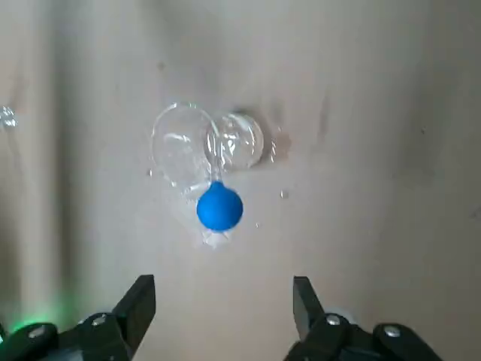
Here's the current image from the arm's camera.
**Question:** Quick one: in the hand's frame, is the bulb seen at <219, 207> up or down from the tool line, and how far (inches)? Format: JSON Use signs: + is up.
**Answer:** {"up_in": 1.2}

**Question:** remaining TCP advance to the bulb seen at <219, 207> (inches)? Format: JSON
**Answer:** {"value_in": 2.1}

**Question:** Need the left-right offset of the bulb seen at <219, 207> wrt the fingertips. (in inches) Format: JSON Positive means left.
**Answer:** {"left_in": 0.3}

